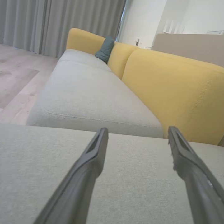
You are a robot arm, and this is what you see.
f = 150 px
Prompt: Now find how far the yellow backrest at (180, 89) is from point (222, 168). Measure in mm.
Response: 403mm.

Prompt: How far does point (38, 56) lie from the point of view of this shot? Measure in mm.
Response: 3051mm.

Prompt: Depth of point (146, 92) from the viewer? Measure in mm.
Response: 1025mm.

